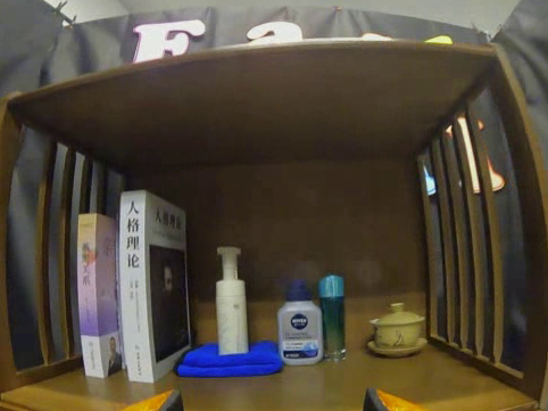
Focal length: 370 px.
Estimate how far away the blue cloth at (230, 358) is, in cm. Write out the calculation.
Real span ≈ 11.3 cm
Opposite edges: (180, 361), (278, 357)
Span in pixels = sqrt((278 - 180)^2 + (361 - 357)^2) = 98 px
Distance = focal length * real span / span in pixels = 370 * 11.3 / 98 = 42.7 cm
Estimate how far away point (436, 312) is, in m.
0.527
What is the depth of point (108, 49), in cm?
116.6
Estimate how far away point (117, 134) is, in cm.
47.6
